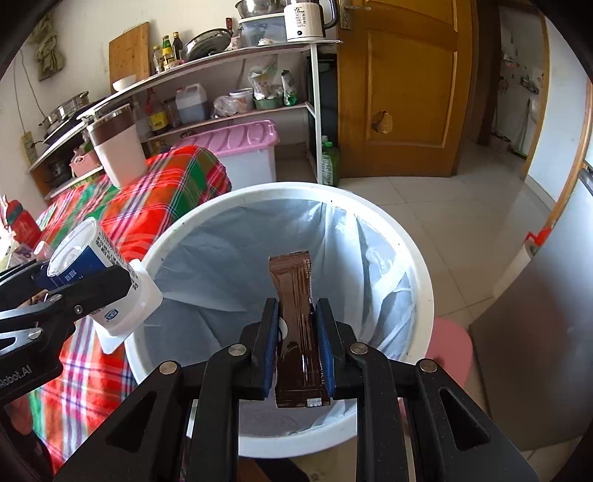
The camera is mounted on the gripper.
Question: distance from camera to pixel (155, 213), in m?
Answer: 0.235 m

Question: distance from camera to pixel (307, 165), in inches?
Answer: 50.1 in

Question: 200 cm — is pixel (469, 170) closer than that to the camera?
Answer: Yes

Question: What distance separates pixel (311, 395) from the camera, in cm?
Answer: 8.3 cm

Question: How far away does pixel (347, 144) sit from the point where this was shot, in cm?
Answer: 103.1 cm

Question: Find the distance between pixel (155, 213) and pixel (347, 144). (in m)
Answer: 1.024 m

